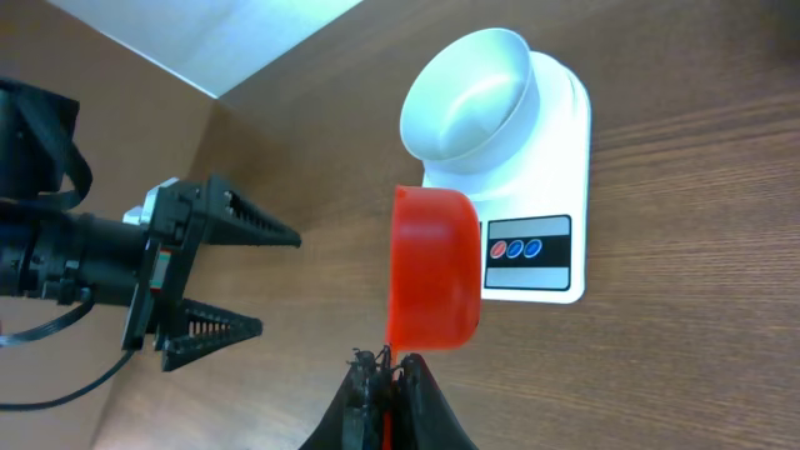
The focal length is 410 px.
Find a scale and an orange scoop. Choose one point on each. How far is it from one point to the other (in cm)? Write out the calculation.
Scale: at (529, 193), depth: about 32.0 cm
Orange scoop: at (434, 283), depth: about 9.4 cm
Offset in the image plane: about 10.3 cm
Depth offset = 32.0 - 9.4 = 22.6 cm
Distance = sqrt(offset in the image plane^2 + depth offset^2) = sqrt(10.3^2 + 22.6^2) = 24.8 cm
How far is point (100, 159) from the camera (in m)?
0.830
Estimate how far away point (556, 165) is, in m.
0.312
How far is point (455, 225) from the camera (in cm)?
9.8
